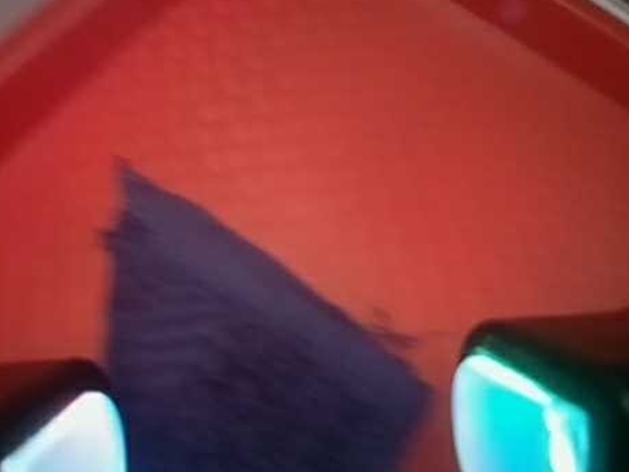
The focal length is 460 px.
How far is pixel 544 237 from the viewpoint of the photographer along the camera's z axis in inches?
5.36

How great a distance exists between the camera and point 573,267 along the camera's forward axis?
13.5 cm

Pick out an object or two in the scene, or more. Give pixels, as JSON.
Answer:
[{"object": "cloth", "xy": [249, 401]}]

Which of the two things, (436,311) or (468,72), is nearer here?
(436,311)

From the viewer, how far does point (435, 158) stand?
14.0 centimetres

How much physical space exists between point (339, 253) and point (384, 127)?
0.04 metres

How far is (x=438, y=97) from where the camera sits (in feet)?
0.48

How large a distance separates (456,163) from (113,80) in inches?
4.27

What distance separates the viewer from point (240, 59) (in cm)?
14.2

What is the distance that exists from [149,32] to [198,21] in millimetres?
17

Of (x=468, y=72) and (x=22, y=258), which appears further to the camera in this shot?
(x=468, y=72)

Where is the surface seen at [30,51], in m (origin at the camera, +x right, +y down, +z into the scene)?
(-0.079, -0.051, 0.118)

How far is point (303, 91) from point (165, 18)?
53mm

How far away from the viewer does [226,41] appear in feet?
0.47

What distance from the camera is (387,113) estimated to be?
5.61 inches

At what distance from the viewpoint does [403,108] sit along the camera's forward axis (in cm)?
14.4

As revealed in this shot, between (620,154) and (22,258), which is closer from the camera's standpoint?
(22,258)

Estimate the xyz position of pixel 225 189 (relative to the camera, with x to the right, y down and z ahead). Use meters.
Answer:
(-0.025, -0.013, 0.128)
